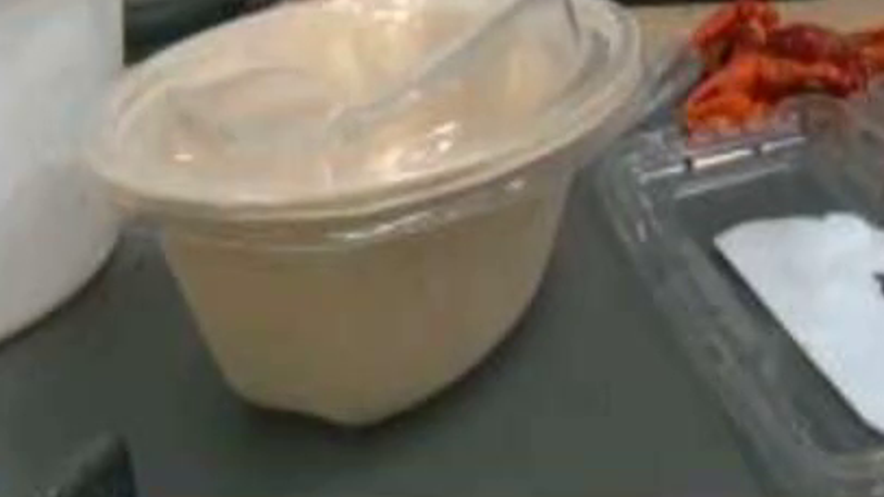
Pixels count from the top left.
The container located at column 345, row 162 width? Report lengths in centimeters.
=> 15.7 cm
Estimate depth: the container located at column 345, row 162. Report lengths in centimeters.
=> 23.6 cm
